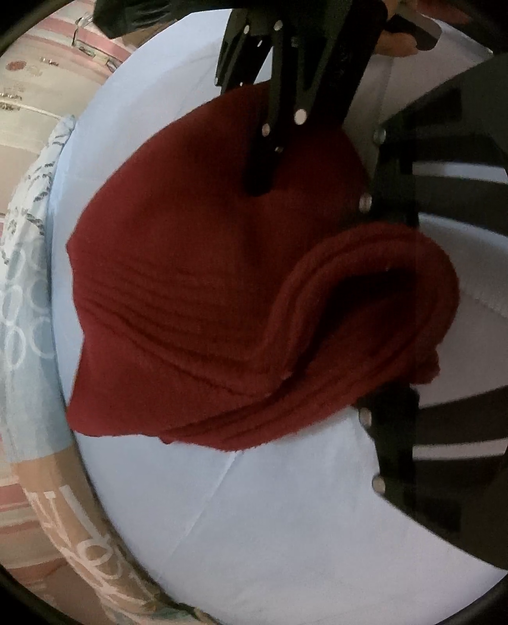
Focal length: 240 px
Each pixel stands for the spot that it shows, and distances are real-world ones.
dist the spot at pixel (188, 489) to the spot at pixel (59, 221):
596 mm.
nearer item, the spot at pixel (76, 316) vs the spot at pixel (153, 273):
The spot at pixel (153, 273).
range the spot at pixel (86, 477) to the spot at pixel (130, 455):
301 mm.
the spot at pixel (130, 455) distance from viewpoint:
224 mm.
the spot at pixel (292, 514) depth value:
127 mm.
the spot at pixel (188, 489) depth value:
177 mm.
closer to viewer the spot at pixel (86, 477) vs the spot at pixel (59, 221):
The spot at pixel (86, 477).
